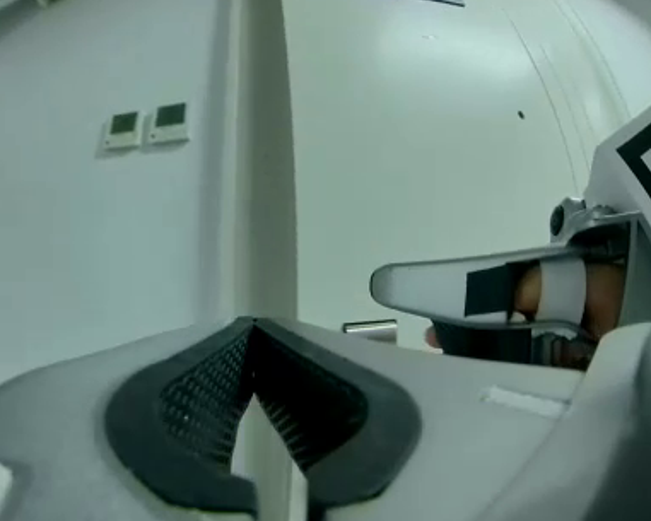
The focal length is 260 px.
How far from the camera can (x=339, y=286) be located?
347mm

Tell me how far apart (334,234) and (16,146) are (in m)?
0.805

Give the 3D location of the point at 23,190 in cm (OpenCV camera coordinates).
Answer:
(-67.8, -11.6, 31.5)

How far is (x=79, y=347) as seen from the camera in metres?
0.348

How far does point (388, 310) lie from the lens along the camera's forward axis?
1.180 ft

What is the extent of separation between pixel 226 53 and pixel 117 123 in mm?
272

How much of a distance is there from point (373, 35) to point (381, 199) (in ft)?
0.992

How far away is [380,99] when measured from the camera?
35.8cm

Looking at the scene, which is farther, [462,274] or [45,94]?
[45,94]

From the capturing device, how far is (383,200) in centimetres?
35.8

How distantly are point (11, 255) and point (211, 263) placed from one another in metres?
0.513

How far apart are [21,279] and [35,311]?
0.086 meters

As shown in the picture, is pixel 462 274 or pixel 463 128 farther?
pixel 463 128

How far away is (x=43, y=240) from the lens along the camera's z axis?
0.332m

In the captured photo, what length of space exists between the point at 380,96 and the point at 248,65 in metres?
0.254

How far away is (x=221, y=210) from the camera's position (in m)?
0.372

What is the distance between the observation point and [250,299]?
0.380 m

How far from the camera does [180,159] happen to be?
37.4cm

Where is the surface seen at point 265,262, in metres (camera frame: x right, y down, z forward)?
(-0.088, 0.004, 0.384)

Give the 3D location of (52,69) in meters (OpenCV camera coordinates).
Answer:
(-0.717, -0.489, 0.306)
